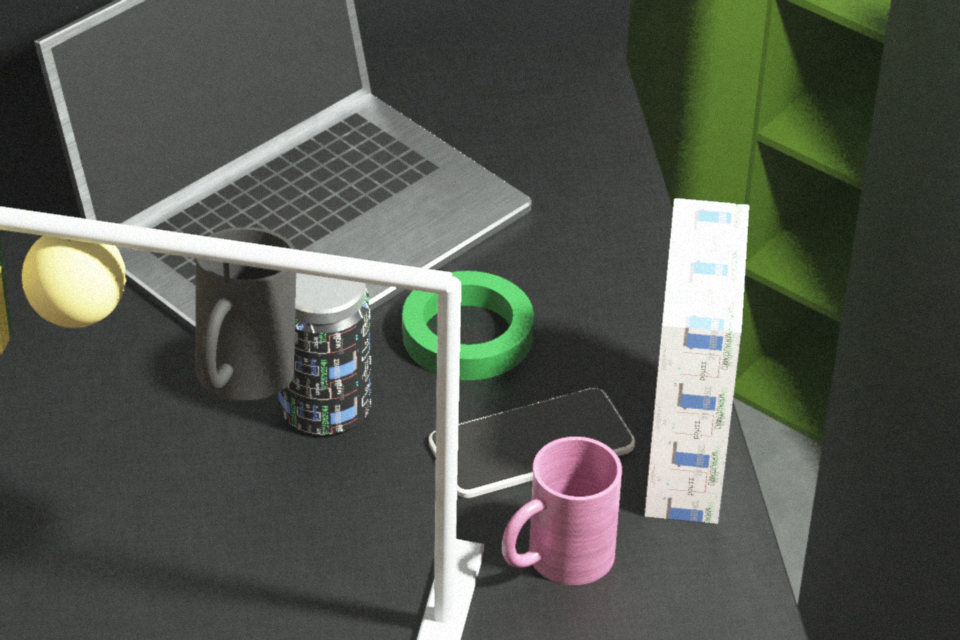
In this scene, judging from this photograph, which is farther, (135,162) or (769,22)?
(769,22)

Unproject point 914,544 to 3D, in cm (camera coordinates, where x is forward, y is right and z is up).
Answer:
(262.6, 44.4, -22.9)

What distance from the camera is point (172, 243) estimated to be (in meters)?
1.721

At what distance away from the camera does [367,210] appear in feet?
7.460

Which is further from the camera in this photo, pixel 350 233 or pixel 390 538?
pixel 350 233

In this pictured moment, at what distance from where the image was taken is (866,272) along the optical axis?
2721mm

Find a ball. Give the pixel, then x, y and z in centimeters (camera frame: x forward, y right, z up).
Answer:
(73, 280), at (173.5, -27.4, 2.7)

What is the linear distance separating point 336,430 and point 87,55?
38.8cm

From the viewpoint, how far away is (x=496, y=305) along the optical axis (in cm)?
219.1

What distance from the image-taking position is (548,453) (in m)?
1.948

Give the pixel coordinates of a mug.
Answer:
(245, 322)

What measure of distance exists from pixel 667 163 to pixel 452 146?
822 millimetres

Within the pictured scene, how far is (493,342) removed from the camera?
6.997 ft

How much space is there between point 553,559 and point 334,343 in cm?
24.2

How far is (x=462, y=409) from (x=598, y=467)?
18.3 centimetres

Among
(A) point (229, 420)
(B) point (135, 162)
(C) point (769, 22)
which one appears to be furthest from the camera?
(C) point (769, 22)

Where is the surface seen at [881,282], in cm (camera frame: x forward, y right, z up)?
(266.7, 41.7, 3.9)

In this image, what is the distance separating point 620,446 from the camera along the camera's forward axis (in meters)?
2.067

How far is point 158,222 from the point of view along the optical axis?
2257 mm
